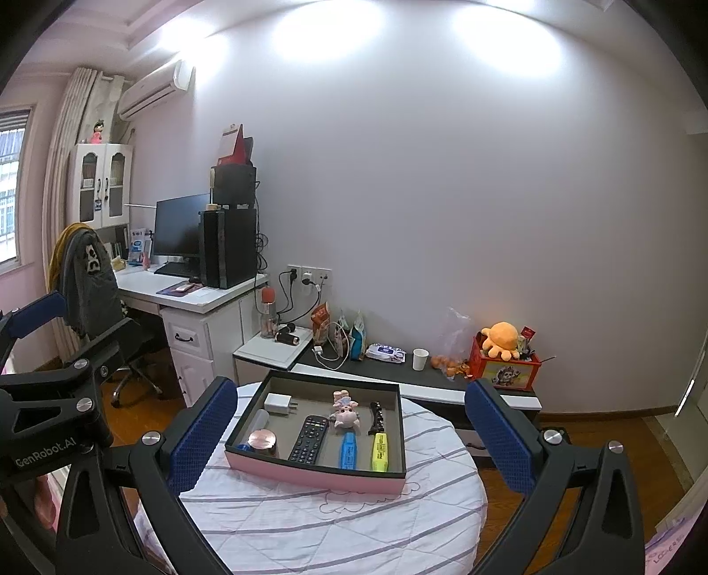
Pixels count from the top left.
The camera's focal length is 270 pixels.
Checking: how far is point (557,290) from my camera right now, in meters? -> 1.099m.
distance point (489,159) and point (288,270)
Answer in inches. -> 46.2in.
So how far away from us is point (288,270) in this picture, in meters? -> 1.439m.
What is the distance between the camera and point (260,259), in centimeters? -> 146.2cm.
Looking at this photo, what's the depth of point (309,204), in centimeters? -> 130.2cm.
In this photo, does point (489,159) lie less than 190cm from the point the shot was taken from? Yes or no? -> Yes.
